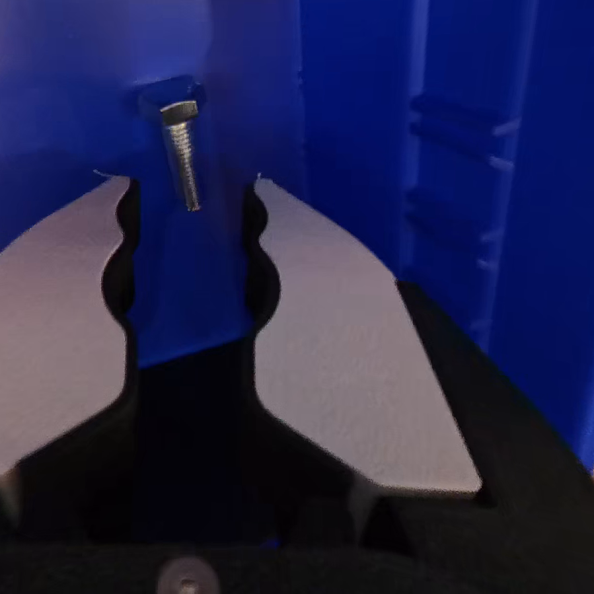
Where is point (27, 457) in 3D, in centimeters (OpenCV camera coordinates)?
(-3.3, 1.9, 6.2)

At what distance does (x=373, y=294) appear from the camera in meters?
0.10

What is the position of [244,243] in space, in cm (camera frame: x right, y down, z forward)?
(-1.3, -1.4, 12.7)

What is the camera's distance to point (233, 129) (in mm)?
158

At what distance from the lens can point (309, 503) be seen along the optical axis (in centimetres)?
6.5

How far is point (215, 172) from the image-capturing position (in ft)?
0.54

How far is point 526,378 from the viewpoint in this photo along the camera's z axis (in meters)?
0.13

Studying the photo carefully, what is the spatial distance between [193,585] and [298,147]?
0.14 meters

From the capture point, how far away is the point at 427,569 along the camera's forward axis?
0.06 metres

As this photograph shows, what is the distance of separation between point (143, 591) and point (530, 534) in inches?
1.68

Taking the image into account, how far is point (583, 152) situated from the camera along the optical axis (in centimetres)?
9.5

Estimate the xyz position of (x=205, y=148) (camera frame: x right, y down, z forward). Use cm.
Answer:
(-2.9, -4.7, 15.8)

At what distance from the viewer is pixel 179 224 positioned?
168 millimetres

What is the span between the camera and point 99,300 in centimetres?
8.4
